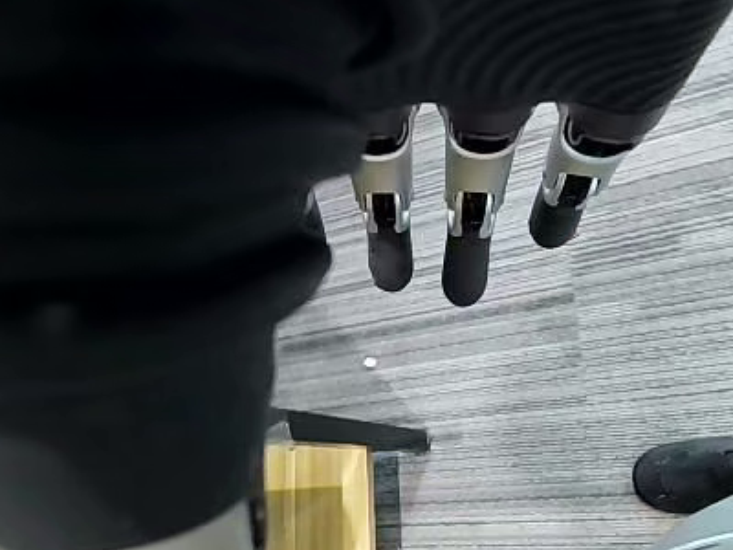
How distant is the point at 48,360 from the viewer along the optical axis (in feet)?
0.152

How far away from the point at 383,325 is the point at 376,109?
61.4cm

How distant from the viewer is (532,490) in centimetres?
53.4

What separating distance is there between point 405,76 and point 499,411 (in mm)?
552

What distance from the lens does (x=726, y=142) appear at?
528 mm

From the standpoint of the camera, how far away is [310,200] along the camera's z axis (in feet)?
0.219

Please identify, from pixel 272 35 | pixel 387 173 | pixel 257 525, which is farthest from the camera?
pixel 387 173

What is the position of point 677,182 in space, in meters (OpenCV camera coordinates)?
(0.316, -0.095, 0.542)

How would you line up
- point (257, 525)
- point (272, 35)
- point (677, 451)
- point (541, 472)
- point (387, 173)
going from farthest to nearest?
1. point (541, 472)
2. point (677, 451)
3. point (387, 173)
4. point (257, 525)
5. point (272, 35)

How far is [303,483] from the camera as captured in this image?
0.553 meters

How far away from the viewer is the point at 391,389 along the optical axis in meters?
0.646

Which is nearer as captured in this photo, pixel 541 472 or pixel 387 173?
pixel 387 173

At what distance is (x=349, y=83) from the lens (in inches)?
2.11

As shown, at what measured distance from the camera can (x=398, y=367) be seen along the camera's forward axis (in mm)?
648

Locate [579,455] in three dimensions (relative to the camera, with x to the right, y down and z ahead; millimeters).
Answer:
(211, 179, 520)

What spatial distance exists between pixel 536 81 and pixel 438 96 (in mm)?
13

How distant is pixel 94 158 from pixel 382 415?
0.626 metres

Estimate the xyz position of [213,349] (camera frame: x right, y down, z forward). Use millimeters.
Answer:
(-14, 7, 53)

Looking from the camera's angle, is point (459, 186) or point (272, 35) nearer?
point (272, 35)

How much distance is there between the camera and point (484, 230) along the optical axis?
156 mm

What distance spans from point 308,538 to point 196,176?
55.6cm

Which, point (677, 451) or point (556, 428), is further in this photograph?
point (556, 428)

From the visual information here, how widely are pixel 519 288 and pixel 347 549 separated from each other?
320 millimetres
